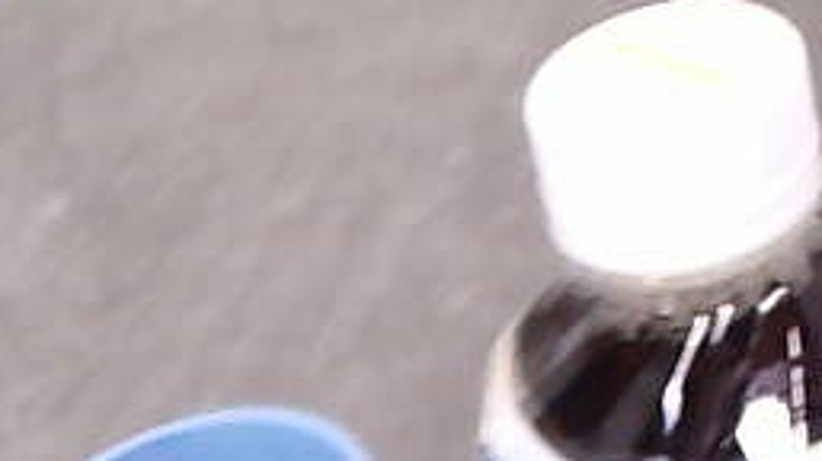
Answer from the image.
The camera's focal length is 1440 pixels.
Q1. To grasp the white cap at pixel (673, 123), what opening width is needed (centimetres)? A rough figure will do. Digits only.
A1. 3

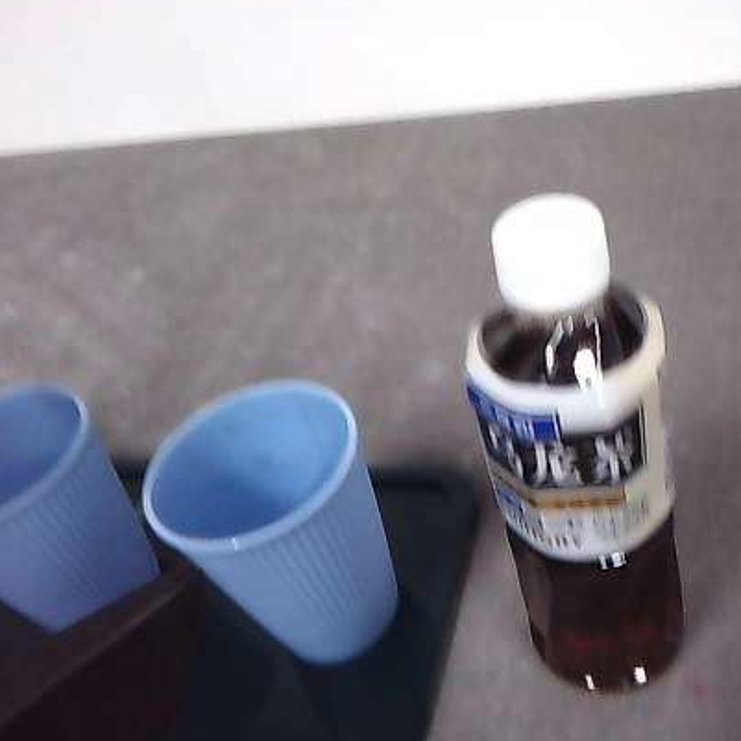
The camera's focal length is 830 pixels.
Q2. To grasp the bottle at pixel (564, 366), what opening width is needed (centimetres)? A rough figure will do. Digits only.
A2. 5

